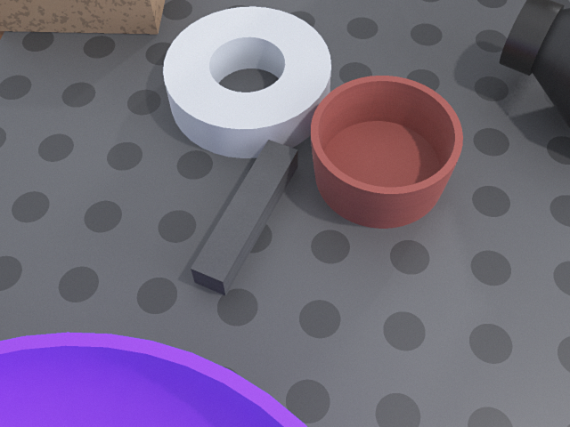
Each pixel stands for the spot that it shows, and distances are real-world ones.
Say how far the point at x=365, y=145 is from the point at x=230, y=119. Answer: 5.6 cm.
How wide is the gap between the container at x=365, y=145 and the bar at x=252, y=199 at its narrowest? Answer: 0.6 cm.
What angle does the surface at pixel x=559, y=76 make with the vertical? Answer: 9 deg.
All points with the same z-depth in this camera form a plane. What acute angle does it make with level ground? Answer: 32 deg.
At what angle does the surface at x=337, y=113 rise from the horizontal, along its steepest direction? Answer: 85 deg.
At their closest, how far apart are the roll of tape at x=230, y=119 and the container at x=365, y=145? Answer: 0.7 cm.
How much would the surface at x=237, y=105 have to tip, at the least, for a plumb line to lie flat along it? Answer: 90 deg.
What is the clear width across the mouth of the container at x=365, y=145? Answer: 5.1 cm.
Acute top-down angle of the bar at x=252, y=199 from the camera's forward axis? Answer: 26 deg.
